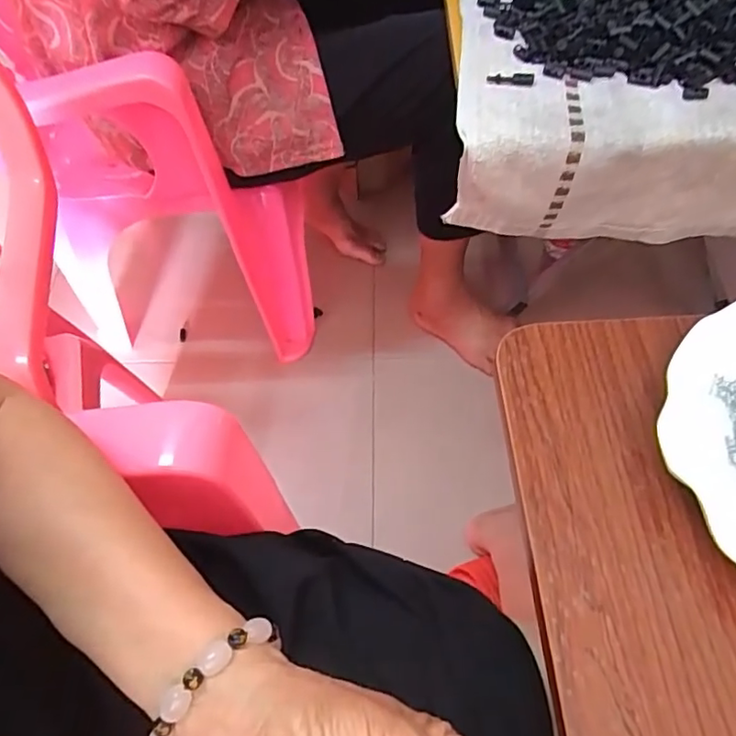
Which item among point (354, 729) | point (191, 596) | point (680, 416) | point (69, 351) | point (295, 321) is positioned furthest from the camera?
point (295, 321)

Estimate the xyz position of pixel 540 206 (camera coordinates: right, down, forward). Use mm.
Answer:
(157, -147, 523)

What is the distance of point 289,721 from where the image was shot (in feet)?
0.70

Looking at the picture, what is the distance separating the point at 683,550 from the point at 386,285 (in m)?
0.79

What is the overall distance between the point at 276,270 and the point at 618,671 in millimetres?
715

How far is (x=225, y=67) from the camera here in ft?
1.95

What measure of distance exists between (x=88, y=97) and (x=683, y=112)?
1.798 feet

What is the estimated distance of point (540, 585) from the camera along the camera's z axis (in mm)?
270

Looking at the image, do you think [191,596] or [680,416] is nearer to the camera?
[191,596]

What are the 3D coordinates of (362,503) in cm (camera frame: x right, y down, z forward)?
(-0.9, 19.6, 83.9)

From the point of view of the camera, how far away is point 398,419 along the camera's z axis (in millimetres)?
871

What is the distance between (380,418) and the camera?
876mm

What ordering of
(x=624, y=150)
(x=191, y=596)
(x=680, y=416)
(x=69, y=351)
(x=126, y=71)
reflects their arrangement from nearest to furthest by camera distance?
(x=191, y=596) → (x=680, y=416) → (x=624, y=150) → (x=126, y=71) → (x=69, y=351)

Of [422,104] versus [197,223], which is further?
[197,223]

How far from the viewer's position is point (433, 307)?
36.25 inches

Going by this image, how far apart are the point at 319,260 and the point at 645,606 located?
0.86 metres

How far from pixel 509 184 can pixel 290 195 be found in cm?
37.8

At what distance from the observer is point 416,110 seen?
627 millimetres

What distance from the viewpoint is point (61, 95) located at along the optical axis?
576 mm

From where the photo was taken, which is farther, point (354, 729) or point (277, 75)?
point (277, 75)

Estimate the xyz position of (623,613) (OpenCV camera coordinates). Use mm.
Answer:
(115, 110, 260)

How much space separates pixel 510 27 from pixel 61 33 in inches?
17.96

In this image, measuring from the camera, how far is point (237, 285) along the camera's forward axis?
1.00 m
